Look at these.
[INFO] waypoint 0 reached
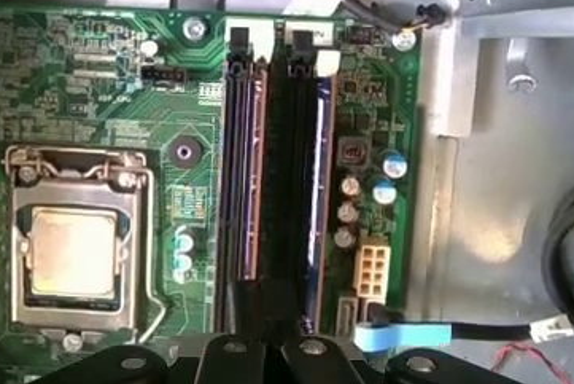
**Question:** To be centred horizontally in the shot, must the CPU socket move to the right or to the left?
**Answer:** Right.

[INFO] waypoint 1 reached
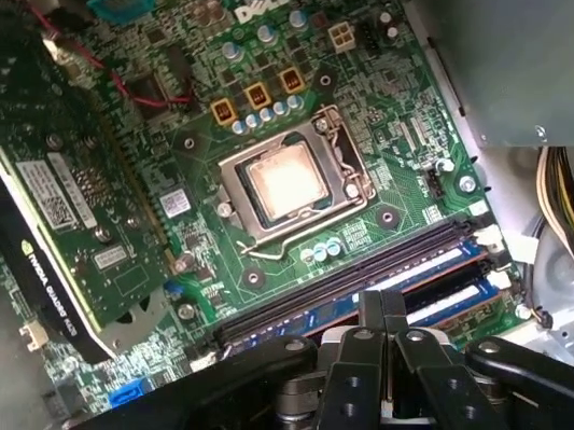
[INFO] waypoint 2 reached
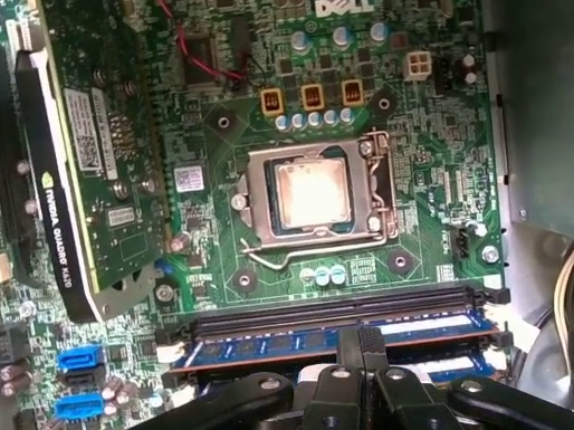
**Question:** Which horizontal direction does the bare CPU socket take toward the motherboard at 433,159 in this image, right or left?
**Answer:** Right.

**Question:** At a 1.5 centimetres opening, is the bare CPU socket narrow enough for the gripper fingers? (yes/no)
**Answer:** No.

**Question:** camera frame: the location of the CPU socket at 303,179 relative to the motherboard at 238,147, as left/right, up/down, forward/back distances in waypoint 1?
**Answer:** 3 centimetres to the right; 2 centimetres down; 0 centimetres back.

